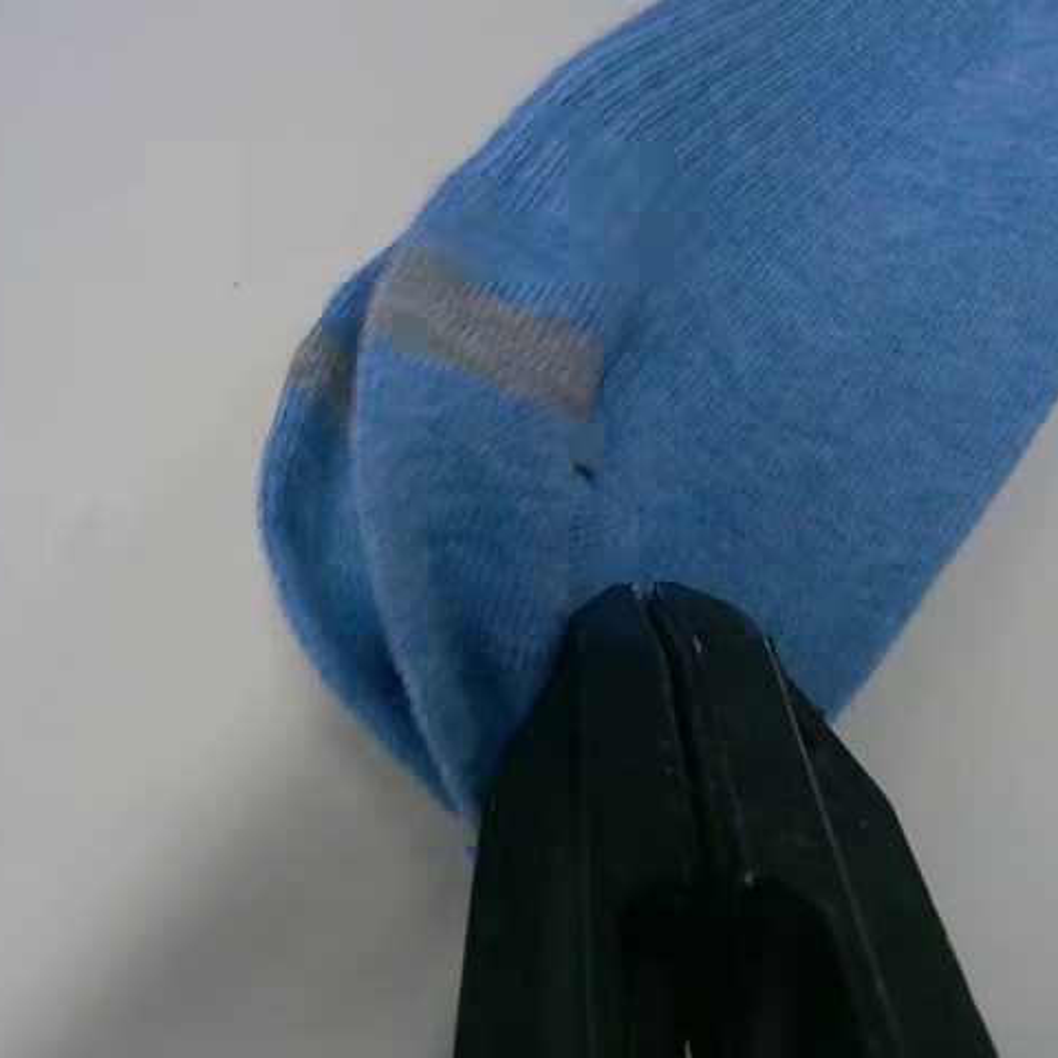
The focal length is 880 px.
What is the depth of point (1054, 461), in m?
0.112
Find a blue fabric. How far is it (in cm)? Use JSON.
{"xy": [840, 232], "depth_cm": 11.8}
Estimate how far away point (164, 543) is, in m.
0.107
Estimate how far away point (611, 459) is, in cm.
10.1
